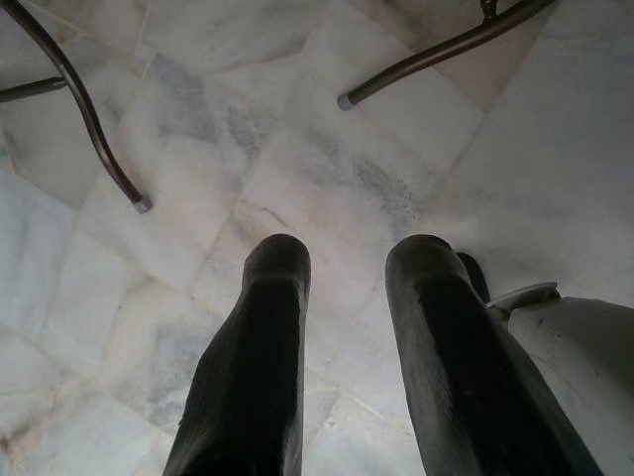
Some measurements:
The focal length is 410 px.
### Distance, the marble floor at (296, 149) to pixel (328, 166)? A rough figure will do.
6 centimetres

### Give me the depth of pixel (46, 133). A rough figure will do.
79 centimetres

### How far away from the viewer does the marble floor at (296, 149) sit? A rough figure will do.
68 centimetres

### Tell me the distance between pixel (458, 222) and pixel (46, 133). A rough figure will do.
77 centimetres

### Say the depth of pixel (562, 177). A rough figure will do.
60 centimetres

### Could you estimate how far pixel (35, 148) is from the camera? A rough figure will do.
80 centimetres

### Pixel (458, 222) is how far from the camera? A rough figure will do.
63 centimetres

